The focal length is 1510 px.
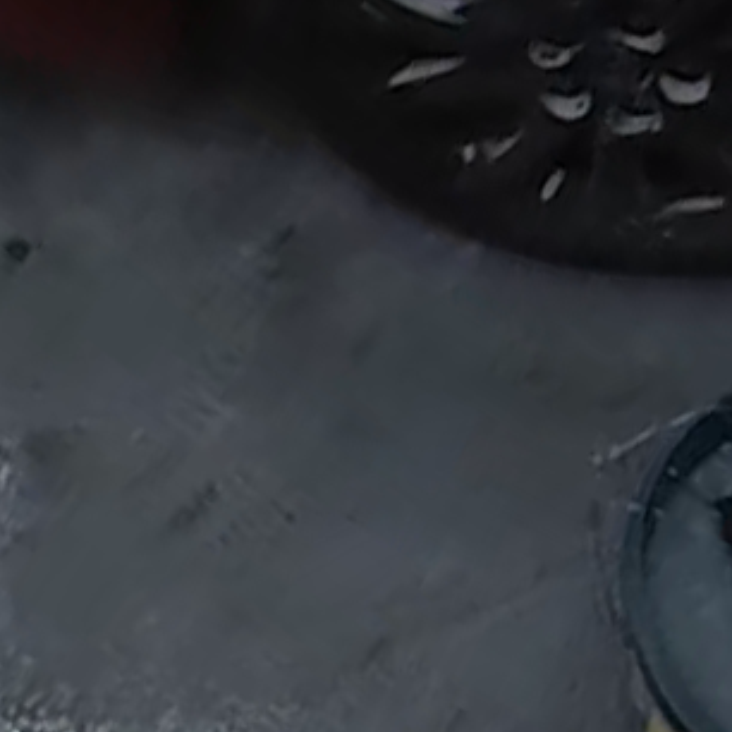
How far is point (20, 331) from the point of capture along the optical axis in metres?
1.60

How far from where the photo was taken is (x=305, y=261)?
1661 mm

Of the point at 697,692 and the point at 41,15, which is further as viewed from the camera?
the point at 41,15

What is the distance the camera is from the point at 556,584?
147.3 cm

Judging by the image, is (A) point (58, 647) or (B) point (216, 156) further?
(B) point (216, 156)

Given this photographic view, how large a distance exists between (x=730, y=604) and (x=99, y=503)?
654 mm

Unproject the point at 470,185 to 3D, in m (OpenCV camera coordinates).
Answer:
(0.108, -0.186, 1.551)

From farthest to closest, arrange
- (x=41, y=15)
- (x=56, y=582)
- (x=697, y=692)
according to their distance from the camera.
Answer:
(x=41, y=15) > (x=56, y=582) > (x=697, y=692)

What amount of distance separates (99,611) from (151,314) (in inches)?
12.91

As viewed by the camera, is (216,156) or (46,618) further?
(216,156)

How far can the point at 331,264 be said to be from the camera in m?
1.66

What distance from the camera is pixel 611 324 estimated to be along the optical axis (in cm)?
156.8

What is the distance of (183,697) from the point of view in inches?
55.17

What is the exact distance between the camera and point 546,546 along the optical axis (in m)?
1.48

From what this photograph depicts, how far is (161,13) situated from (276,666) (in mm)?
655

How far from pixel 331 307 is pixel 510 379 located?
0.21 metres

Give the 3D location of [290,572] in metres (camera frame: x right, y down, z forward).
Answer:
(-0.072, 0.199, 1.475)

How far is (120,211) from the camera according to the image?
5.513ft

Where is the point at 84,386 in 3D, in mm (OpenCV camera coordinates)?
(-286, 20, 1563)

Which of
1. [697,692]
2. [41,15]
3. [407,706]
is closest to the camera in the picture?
[697,692]

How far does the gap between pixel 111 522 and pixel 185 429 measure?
0.12m

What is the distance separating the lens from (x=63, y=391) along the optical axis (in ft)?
5.11

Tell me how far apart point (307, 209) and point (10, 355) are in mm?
353
